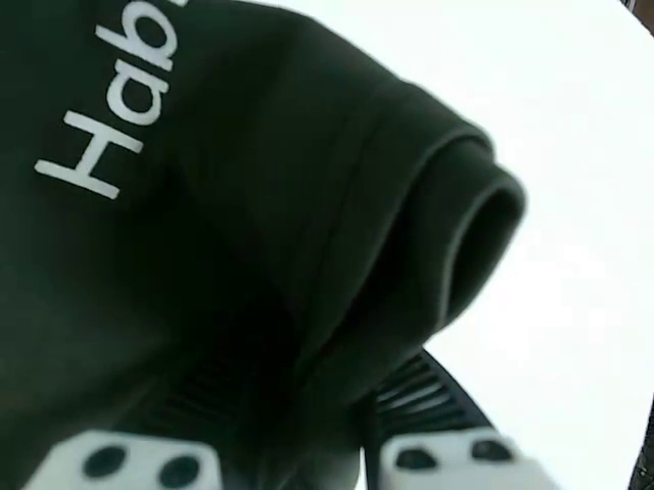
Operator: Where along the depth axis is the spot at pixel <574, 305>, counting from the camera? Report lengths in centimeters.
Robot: 27.7 cm
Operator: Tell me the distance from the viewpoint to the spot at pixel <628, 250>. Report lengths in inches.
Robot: 11.8 in
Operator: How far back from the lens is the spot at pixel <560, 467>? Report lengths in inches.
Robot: 10.9 in
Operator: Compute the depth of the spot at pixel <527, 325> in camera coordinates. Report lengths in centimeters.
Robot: 25.8 cm
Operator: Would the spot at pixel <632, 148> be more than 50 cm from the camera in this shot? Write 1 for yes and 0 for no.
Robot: 0
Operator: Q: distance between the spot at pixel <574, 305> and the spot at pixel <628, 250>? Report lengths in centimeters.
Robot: 6.1 cm
